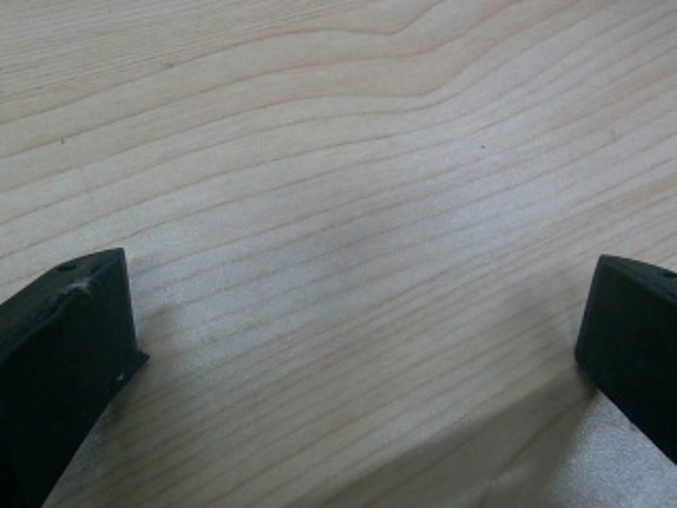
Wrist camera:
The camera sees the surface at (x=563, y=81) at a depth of 14.1 centimetres.
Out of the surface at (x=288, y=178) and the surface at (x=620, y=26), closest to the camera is the surface at (x=288, y=178).
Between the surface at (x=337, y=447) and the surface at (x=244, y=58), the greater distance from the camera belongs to the surface at (x=244, y=58).
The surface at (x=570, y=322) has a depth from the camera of 11.1 centimetres.
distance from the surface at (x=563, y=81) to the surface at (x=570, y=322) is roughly 7.5 centimetres
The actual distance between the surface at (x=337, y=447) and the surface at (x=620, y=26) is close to 15.6 centimetres.
